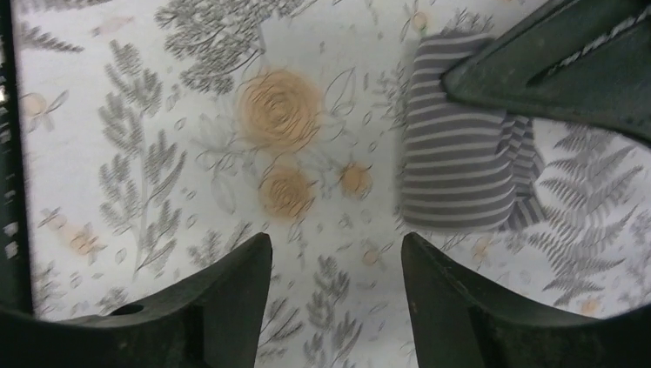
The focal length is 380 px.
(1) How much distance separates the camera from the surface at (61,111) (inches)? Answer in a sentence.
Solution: Looking through the camera, the surface at (61,111) is about 6.5 inches away.
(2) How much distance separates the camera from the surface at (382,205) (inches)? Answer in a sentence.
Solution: Looking through the camera, the surface at (382,205) is about 8.5 inches away.
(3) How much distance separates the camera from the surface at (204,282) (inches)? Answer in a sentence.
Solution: Looking through the camera, the surface at (204,282) is about 3.7 inches away.
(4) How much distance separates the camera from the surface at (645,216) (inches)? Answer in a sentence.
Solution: Looking through the camera, the surface at (645,216) is about 10.9 inches away.
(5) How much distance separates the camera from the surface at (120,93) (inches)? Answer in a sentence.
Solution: Looking through the camera, the surface at (120,93) is about 6.7 inches away.
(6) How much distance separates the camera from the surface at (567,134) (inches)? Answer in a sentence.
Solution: Looking through the camera, the surface at (567,134) is about 9.5 inches away.
